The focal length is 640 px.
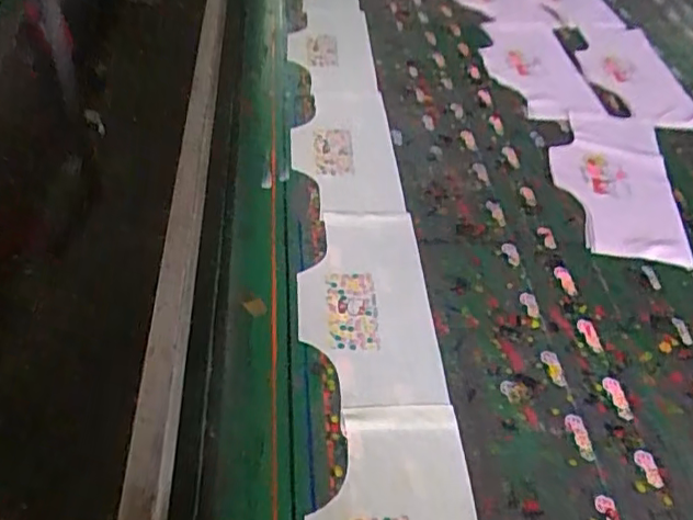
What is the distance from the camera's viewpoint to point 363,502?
51.5 cm

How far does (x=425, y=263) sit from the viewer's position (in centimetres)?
72.0

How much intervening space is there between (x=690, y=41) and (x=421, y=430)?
3.324 ft

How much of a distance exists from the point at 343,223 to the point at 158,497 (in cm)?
40.1

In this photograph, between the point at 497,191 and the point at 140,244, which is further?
the point at 140,244

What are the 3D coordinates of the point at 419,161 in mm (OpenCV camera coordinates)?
(96, -130, 848)

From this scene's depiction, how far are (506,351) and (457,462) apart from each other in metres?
0.142

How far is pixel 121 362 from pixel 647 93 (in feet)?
3.152

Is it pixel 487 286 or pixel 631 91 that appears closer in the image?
pixel 487 286

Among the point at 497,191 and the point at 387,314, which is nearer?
the point at 387,314

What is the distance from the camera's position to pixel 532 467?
549 millimetres

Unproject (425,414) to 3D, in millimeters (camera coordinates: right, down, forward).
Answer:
(71, 139, 577)

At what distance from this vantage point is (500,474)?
54.1 centimetres

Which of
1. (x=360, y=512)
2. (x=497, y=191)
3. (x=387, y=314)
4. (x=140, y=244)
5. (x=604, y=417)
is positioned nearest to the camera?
(x=360, y=512)

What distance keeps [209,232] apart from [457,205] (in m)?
0.325

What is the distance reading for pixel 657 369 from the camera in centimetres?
64.2

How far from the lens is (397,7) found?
1.243m

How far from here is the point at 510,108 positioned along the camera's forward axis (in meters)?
1.012

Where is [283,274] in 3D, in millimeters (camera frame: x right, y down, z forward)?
(-70, 17, 715)

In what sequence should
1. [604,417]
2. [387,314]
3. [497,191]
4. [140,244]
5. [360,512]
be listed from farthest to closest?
1. [140,244]
2. [497,191]
3. [387,314]
4. [604,417]
5. [360,512]

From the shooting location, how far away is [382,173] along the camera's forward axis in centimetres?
84.2

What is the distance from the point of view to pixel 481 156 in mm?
895

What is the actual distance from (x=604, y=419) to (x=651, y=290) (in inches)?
7.96
